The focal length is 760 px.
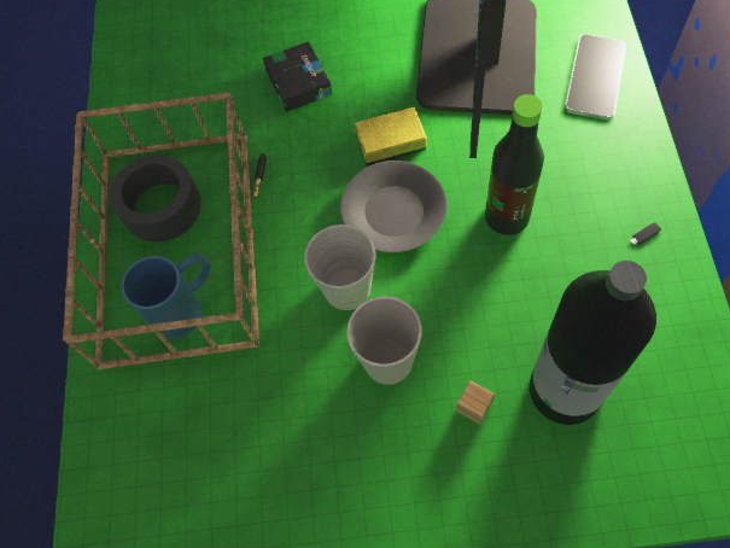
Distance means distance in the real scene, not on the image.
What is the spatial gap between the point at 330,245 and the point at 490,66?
38.9 cm

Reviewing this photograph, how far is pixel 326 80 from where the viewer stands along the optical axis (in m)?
1.088

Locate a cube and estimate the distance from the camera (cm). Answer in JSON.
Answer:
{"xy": [474, 402], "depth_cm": 86.5}

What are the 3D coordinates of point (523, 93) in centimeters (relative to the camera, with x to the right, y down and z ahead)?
(22.6, -25.8, 107.6)

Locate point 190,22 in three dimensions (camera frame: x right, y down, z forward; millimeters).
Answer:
(-270, -389, 1191)

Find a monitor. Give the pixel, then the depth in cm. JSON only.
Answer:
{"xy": [459, 51], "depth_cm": 111.8}

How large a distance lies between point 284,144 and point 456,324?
14.24 inches

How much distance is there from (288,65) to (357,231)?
0.336 metres

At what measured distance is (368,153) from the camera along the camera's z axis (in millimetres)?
1029

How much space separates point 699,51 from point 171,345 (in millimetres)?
1124

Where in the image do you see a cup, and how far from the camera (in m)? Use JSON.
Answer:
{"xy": [342, 264], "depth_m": 0.972}

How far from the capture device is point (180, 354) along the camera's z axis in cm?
94.2

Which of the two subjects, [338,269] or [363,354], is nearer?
[363,354]

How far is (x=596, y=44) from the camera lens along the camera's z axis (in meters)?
1.108

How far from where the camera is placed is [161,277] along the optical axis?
37.37 inches

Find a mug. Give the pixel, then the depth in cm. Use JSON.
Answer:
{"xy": [157, 285], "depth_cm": 96.3}

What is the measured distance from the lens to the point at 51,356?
1646 mm

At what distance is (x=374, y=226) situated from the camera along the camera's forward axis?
39.64 inches

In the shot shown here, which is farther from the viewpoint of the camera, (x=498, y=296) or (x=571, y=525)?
(x=498, y=296)

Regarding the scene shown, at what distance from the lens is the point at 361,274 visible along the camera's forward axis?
0.977m

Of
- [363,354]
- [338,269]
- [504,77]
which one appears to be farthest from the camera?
[504,77]
